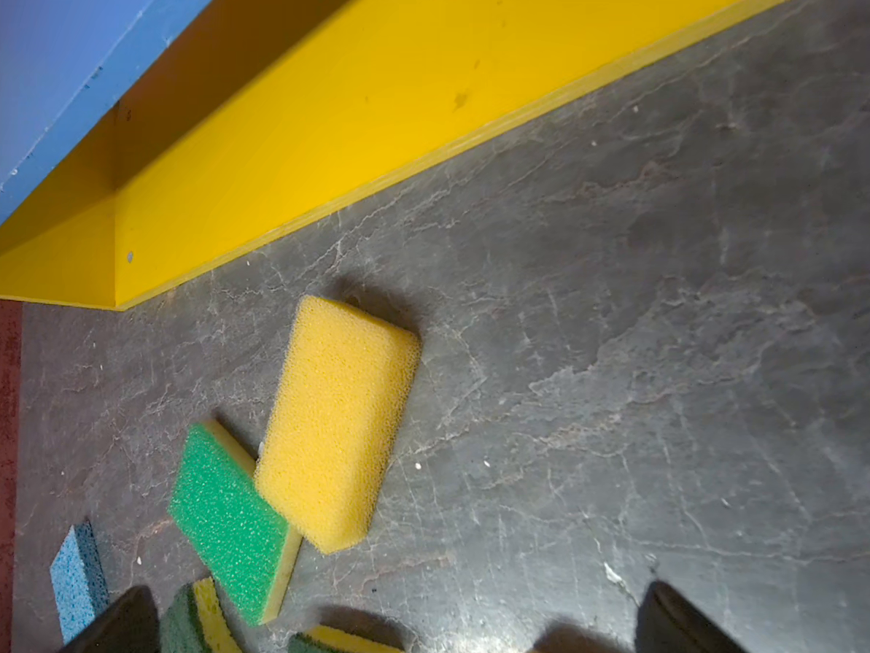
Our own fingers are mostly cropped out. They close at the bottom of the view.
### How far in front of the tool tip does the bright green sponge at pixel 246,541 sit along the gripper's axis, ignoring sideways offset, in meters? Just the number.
0.151

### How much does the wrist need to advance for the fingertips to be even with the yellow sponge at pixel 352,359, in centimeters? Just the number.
15.2

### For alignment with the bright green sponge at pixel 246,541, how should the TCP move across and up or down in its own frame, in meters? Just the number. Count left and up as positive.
(0.089, -0.146)

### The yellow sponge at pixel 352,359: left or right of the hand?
left

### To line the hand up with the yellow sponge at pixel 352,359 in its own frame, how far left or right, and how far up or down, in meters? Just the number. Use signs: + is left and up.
(0.020, -0.029)

